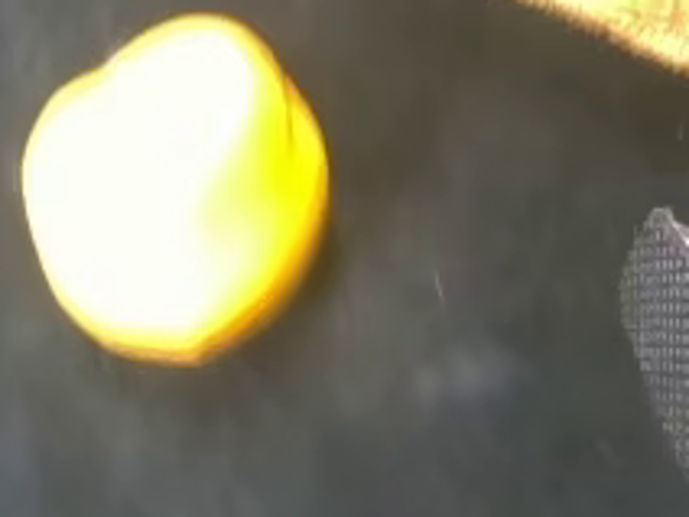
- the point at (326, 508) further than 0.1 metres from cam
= Yes
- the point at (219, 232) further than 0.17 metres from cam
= Yes
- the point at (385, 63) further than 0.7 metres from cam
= No
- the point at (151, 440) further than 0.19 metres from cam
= Yes
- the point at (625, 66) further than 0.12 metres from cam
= Yes
